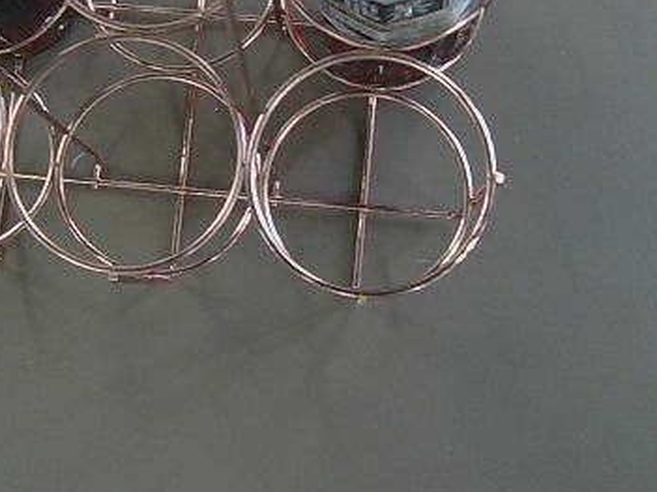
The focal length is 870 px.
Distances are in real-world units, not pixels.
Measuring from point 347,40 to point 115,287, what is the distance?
17.2 centimetres

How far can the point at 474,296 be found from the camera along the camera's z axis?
0.429 metres

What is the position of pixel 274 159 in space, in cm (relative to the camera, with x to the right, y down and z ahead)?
(-2.7, -4.3, 43.6)

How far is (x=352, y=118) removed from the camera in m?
0.437

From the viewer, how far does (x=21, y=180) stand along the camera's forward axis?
1.433 ft

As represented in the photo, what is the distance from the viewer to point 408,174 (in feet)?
1.426

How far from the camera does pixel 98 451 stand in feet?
1.389

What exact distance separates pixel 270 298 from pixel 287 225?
0.121 feet

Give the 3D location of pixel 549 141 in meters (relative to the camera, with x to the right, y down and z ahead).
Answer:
(0.109, -0.052, 0.436)

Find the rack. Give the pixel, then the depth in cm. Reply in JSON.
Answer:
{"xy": [373, 191], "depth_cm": 43.4}

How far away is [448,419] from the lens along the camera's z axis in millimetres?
424

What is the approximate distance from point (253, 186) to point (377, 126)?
2.86 inches

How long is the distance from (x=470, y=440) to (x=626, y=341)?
0.289 feet

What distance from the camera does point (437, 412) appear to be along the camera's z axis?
1.391 ft

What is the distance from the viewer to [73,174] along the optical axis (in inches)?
17.20
